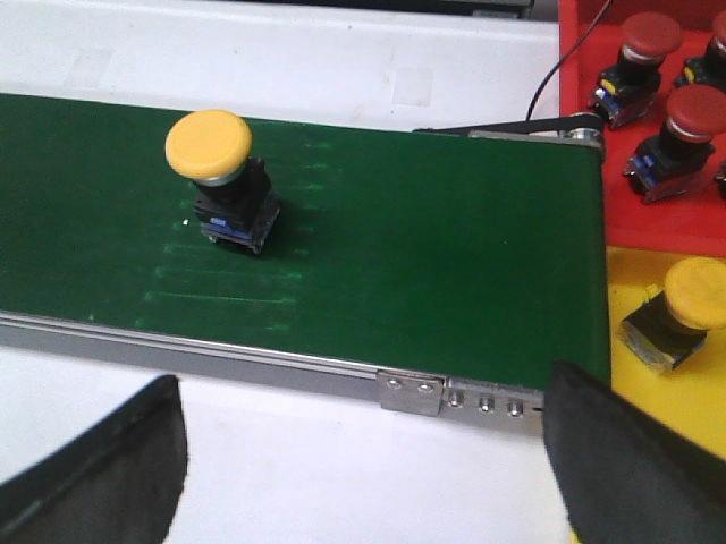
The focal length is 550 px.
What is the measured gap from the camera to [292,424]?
0.330 metres

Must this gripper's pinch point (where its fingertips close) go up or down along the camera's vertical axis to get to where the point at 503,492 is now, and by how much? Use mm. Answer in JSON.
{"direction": "down", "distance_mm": 96}

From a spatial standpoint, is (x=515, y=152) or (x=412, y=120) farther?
(x=412, y=120)

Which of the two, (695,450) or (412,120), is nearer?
(695,450)

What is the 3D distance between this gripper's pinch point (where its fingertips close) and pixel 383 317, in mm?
165

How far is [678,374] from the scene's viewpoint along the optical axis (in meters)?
0.326

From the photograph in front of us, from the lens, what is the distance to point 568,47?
41.9 cm

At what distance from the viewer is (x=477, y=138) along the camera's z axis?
331mm

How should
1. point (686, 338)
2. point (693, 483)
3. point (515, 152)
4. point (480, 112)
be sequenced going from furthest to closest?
point (480, 112)
point (515, 152)
point (686, 338)
point (693, 483)

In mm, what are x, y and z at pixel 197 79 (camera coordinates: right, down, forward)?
(-141, -151, 467)

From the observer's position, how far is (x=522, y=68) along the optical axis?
1.479 ft

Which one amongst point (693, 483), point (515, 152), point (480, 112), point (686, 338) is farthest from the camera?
point (480, 112)

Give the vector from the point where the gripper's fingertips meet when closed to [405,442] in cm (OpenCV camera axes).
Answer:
(2.2, 7.4, 20.4)

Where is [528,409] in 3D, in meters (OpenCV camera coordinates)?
(0.078, 0.072, 0.269)

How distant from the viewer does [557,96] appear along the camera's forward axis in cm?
42.5

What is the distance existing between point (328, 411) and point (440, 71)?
0.938ft

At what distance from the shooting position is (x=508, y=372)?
0.265m

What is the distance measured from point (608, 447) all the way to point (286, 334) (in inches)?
8.21

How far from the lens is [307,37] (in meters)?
0.485

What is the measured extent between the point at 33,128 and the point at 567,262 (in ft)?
1.097

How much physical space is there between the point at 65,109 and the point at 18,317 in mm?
144

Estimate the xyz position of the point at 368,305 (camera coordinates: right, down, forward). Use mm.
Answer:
(1, 23, 286)

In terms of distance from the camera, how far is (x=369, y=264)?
0.297 m

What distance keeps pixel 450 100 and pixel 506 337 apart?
0.766 feet

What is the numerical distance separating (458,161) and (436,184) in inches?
0.81

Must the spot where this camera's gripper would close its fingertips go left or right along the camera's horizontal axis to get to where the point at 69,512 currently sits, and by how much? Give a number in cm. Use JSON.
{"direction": "left", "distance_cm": 3.9}

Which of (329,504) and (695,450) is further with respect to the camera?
(329,504)
